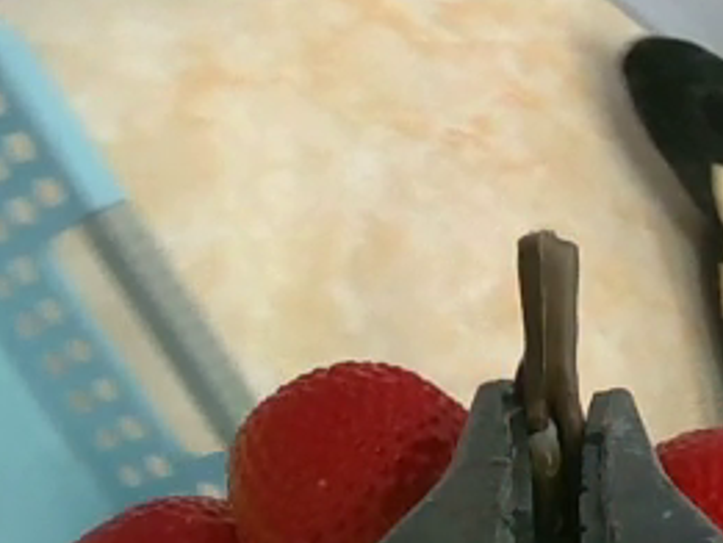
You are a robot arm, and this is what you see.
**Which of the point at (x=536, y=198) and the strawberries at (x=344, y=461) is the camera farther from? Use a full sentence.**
Of the point at (x=536, y=198) and the strawberries at (x=344, y=461), the more remote from the camera is the point at (x=536, y=198).

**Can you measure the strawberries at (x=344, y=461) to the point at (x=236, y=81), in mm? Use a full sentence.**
The straight-line distance between the strawberries at (x=344, y=461) and the point at (x=236, y=81) is 365 mm.

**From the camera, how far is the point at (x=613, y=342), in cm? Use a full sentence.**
Seen from the camera, the point at (x=613, y=342) lies at a depth of 60.3 cm.

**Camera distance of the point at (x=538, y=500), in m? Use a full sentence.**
The point at (x=538, y=500) appears at a camera distance of 0.106 m.

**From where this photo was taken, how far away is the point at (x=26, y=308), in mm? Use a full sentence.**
The camera is separated from the point at (x=26, y=308) by 360 mm.

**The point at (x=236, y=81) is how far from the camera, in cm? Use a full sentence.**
Looking through the camera, the point at (x=236, y=81) is about 48.0 cm away.

